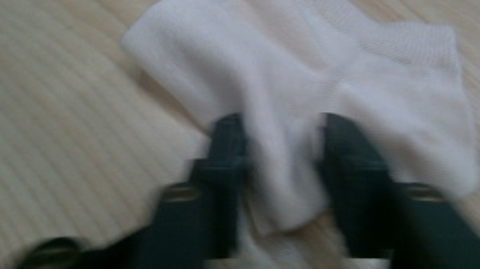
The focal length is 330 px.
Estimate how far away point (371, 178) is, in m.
0.070
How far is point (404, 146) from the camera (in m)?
0.091
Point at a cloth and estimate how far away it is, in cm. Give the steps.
Location: (266, 50)
Edge pixels: (197, 119), (461, 68)
Apparent size = sqrt((461 - 197)**2 + (119 - 68)**2) = 269 px
Actual size ~ 8.9 cm
Distance = focal length * actual size / apparent size = 330 * 8.9 / 269 = 10.9 cm
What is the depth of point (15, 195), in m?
0.107
